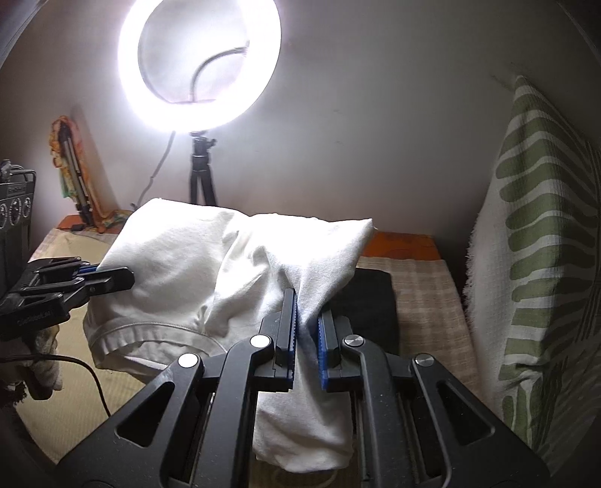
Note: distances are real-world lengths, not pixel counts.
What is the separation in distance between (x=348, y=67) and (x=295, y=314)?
309 mm

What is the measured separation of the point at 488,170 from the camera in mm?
289

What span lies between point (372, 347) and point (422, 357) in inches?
0.73

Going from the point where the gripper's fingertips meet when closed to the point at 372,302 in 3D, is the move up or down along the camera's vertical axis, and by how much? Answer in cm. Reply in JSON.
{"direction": "down", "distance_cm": 3.2}

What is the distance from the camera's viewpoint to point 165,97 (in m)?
0.257

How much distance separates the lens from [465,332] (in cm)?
28.5

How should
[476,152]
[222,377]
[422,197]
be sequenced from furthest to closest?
[422,197] → [476,152] → [222,377]

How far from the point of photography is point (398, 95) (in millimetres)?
259

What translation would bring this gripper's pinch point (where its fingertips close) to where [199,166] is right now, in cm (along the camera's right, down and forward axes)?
(-14.9, -14.0, 17.9)

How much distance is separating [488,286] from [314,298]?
0.369 metres

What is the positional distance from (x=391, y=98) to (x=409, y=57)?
71 millimetres

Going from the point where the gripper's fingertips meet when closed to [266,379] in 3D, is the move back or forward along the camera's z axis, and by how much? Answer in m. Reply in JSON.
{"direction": "back", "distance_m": 0.066}

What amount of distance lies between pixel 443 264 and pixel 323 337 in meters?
0.418

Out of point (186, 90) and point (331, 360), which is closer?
point (331, 360)

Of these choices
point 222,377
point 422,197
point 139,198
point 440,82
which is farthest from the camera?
point 139,198

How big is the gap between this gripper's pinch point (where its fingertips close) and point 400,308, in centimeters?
27.2

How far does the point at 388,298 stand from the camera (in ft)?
0.773

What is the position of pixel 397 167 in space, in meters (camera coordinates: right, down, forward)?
(0.156, -0.111, 0.339)

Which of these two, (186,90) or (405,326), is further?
(405,326)

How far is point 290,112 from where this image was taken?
306 mm

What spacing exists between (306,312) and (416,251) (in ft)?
1.310

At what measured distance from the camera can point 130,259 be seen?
0.152 m

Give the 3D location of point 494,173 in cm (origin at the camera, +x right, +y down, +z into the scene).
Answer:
(33.5, -11.0, 28.5)

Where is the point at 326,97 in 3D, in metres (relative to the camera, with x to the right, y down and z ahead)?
(0.036, -0.195, 0.282)

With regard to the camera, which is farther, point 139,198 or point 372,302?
point 139,198

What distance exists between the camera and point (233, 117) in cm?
25.4

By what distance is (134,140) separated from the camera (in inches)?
13.57
